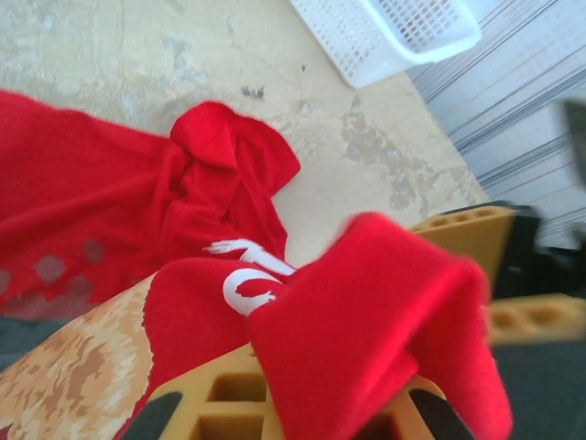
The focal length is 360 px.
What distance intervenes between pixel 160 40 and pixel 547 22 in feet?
1.72

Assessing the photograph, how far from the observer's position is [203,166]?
30.2 centimetres

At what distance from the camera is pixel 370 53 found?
1.414 feet

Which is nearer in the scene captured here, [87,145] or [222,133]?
[87,145]

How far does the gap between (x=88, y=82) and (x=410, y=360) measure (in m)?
0.35

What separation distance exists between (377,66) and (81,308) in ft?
1.33

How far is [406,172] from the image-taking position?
491 millimetres

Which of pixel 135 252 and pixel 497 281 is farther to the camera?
pixel 135 252

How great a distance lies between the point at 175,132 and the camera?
0.982 ft

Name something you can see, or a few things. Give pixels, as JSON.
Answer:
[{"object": "red cloth", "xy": [366, 321]}]

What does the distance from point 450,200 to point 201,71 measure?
38.2 centimetres

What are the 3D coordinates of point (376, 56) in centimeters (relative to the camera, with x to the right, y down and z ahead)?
(10.5, -19.3, 42.5)

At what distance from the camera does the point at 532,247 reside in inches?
7.29

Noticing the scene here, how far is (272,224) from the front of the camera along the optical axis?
330 millimetres

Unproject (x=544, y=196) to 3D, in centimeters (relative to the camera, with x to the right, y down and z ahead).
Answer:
(42.2, -3.5, 58.4)

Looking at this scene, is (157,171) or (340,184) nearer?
(157,171)

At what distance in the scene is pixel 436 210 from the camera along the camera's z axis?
494mm

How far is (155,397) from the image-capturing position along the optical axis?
62mm
